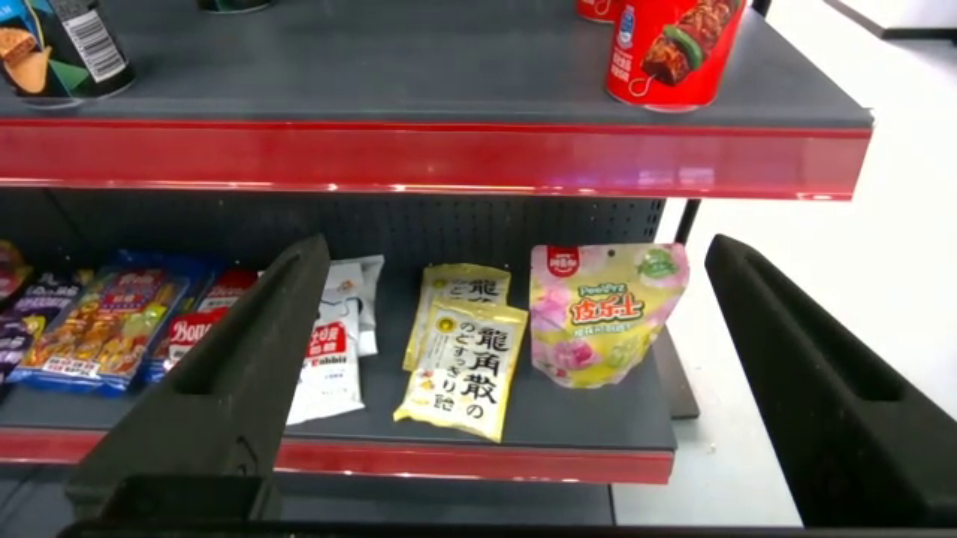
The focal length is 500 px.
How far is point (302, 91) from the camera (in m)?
0.297
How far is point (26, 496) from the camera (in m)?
0.950
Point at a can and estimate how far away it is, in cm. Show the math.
Location: (673, 39)
Endpoints: (613, 42), (727, 59)
Apparent size = √((727 − 613)² + (59 − 42)²) = 115 px
Physical size ≈ 6.0 cm
Depth = focal length × physical size ÷ apparent size = 500 × 6.0 ÷ 115 = 26.1 cm
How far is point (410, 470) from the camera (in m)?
0.593
